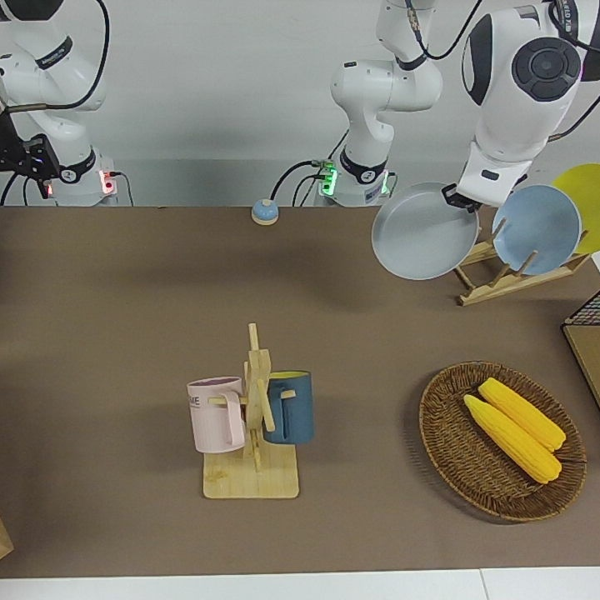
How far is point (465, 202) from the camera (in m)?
0.843
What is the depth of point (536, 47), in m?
0.560
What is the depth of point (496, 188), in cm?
68.4
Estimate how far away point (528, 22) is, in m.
0.598
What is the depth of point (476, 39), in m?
0.633
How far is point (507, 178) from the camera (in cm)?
68.0
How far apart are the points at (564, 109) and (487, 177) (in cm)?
12.4
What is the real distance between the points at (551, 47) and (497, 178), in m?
0.170
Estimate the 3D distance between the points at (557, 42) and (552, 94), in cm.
5.7
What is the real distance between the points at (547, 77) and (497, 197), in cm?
16.7
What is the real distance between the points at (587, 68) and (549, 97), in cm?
11.8
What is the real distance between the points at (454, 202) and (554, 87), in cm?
27.4
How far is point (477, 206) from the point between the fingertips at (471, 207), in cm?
2.4
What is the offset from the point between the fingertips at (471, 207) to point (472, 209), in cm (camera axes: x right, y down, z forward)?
-0.8, 0.8, -2.1
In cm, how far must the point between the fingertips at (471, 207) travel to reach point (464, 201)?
6.8
